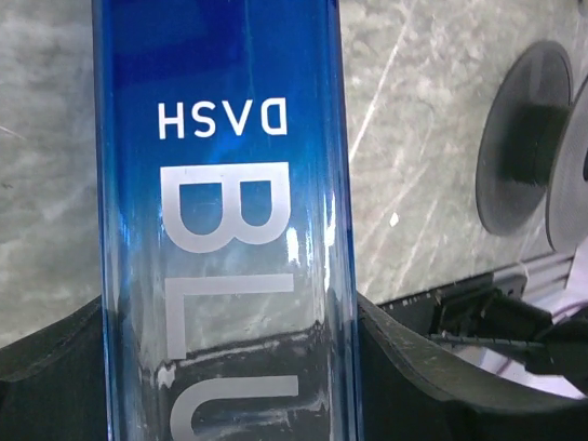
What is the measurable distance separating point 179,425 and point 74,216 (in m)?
0.135

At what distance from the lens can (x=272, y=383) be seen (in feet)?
0.335

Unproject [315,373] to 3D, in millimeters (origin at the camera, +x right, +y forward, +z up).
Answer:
(5, 104, -34)

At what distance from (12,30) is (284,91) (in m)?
0.128

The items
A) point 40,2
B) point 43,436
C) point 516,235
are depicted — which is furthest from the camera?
point 516,235

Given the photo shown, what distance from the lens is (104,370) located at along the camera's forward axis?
10.3 cm

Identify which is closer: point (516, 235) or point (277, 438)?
point (277, 438)

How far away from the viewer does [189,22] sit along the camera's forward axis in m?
0.106

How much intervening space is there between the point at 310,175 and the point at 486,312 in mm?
458

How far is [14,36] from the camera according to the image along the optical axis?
0.558ft

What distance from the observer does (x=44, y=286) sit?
201 millimetres

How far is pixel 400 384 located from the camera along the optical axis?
0.083 m

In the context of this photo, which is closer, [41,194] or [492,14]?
[41,194]

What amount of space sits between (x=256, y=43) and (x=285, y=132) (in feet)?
0.070

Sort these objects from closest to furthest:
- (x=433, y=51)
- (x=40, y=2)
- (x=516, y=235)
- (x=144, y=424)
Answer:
(x=144, y=424), (x=40, y=2), (x=433, y=51), (x=516, y=235)

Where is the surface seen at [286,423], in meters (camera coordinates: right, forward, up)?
(-0.002, 0.102, -0.045)

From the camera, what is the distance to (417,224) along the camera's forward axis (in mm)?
401

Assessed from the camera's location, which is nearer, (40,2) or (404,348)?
(404,348)

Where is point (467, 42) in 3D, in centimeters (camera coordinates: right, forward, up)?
(13.5, 37.9, 13.9)

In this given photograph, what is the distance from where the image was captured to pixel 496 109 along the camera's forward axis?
0.436m

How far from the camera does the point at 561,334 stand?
1.450ft

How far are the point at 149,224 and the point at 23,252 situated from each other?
12.2 cm
